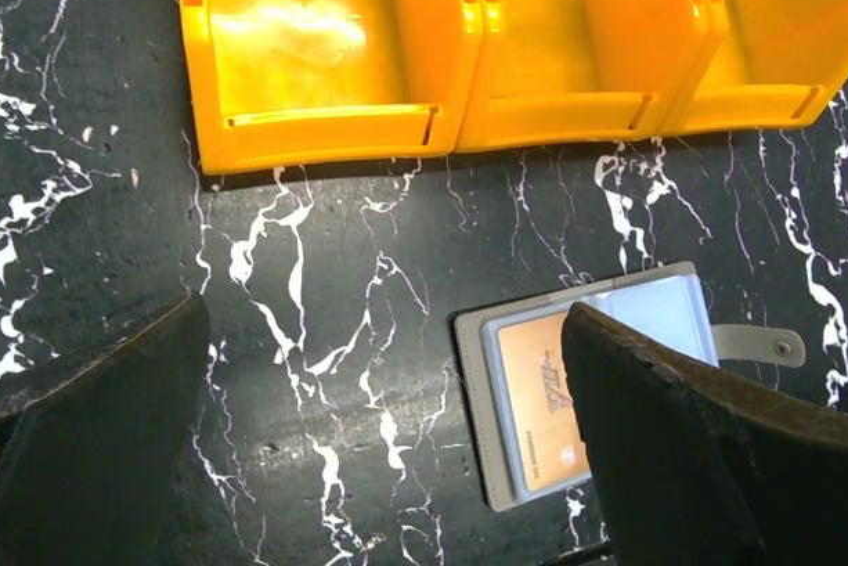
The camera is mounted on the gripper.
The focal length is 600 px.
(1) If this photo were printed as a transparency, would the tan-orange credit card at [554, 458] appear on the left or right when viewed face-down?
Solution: left
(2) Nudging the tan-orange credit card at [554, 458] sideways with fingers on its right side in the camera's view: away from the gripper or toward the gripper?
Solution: toward the gripper
